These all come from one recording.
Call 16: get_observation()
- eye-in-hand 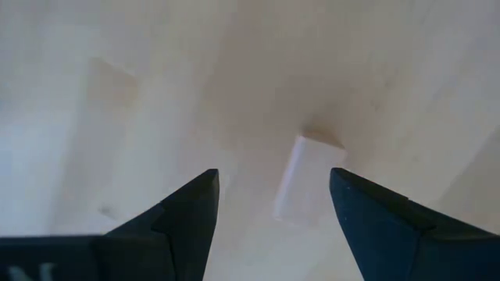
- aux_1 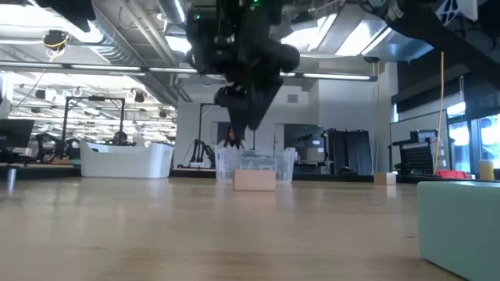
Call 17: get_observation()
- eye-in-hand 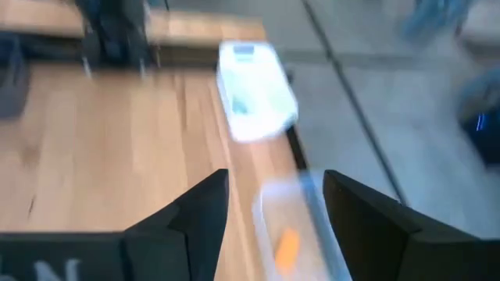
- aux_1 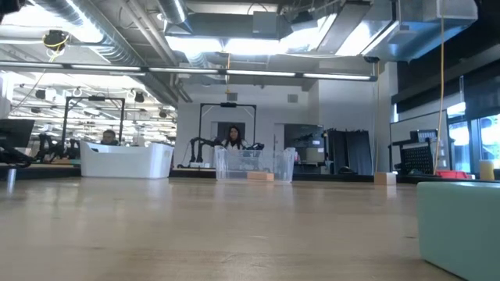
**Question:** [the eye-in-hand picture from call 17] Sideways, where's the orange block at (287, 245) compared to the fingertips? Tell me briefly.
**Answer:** Roughly 0.058 m right.

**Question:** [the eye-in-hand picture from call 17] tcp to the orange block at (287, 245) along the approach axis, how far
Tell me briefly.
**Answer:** 0.272 m or so.

